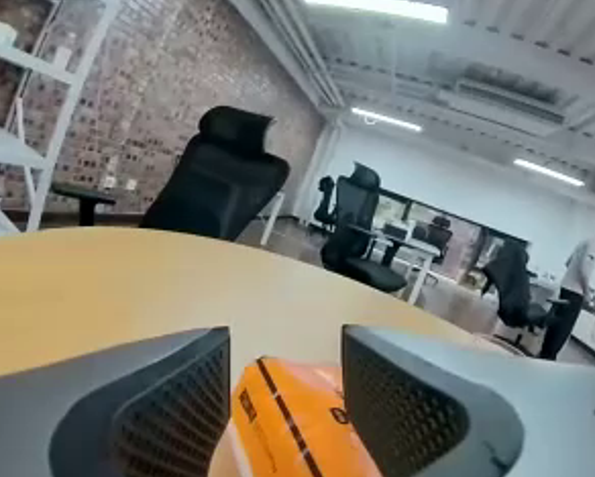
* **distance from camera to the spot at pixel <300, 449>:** 0.16 m
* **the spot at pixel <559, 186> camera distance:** 4.22 m
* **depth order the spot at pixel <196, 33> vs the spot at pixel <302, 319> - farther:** the spot at pixel <196, 33>
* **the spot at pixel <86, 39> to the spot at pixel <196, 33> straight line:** 1.09 m
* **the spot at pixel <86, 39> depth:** 1.49 m
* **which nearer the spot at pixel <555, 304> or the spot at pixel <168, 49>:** the spot at pixel <168, 49>
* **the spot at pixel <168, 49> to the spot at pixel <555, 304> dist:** 4.16 m
